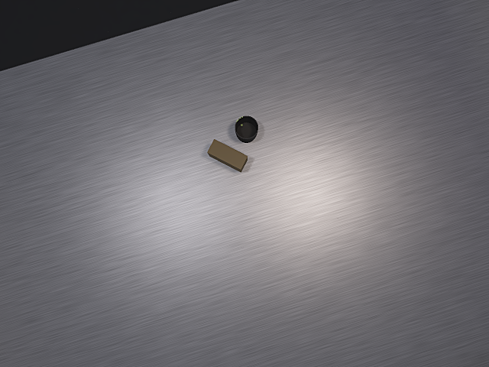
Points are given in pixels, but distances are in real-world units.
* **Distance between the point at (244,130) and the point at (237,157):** 67 mm
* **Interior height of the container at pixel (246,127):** 39 mm
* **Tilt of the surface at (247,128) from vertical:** 90 degrees
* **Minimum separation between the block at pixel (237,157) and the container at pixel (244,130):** 21 mm
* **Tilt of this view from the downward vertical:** 4 degrees
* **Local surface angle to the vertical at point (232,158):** 90 degrees
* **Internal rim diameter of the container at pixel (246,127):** 35 mm
